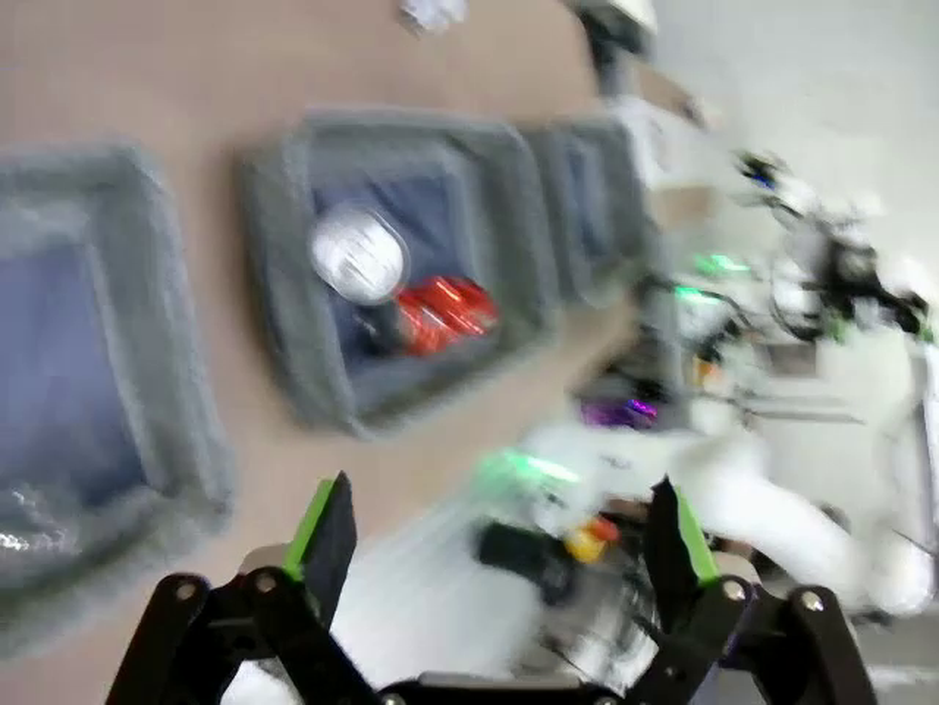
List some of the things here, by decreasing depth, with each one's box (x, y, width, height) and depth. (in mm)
gray fabric storage bin: [524, 116, 124, 190]; 806 mm
gray fabric storage bin: [242, 109, 316, 327]; 545 mm
red packaged item: [362, 276, 135, 81]; 446 mm
round silver lid: [310, 209, 98, 97]; 308 mm
gray fabric storage bin: [0, 145, 232, 514]; 275 mm

